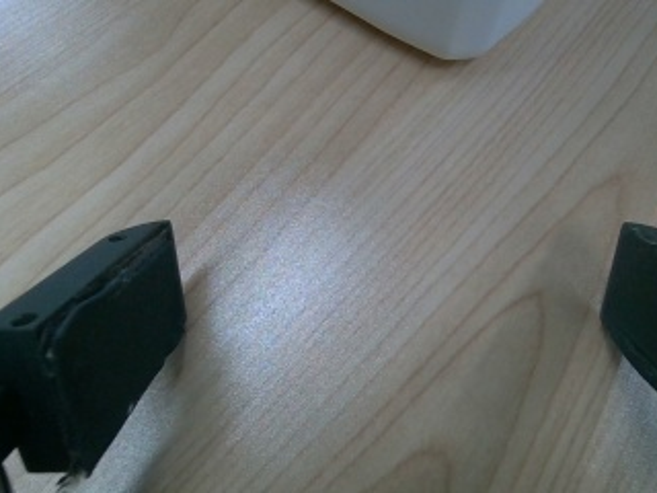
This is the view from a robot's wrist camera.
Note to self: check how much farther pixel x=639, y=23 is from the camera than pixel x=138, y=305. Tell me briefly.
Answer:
by 5.5 cm
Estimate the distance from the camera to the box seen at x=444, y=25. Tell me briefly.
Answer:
Approximately 10.9 cm.
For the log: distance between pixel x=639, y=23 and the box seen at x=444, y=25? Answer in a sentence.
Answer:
The distance is about 7.2 cm.
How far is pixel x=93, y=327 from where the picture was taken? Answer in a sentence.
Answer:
It's about 6.4 cm away.
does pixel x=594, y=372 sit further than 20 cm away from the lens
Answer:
No
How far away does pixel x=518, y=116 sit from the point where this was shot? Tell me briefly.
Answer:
Approximately 11.8 cm.
